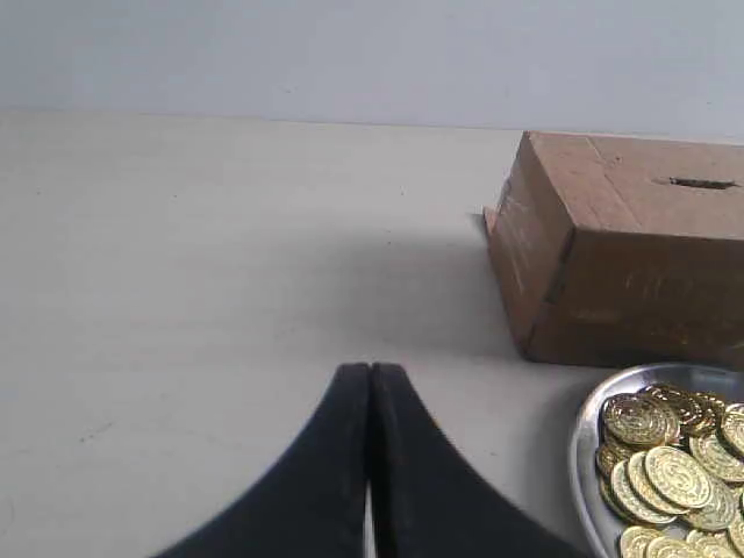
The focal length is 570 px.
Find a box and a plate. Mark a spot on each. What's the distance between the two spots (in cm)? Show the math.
Box: at (616, 233), depth ≈ 31.3 cm
Plate: at (602, 528), depth ≈ 28.0 cm
Gap in the image plane ≈ 14.6 cm
Depth gap = 31.3 − 28.0 = 3.3 cm
Straight-line distance = √(gap in the image plane² + depth gap²) = √(14.6² + 3.3²) = 15.0 cm
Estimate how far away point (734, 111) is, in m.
0.695
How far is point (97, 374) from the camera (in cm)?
34.3
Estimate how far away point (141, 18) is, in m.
0.598
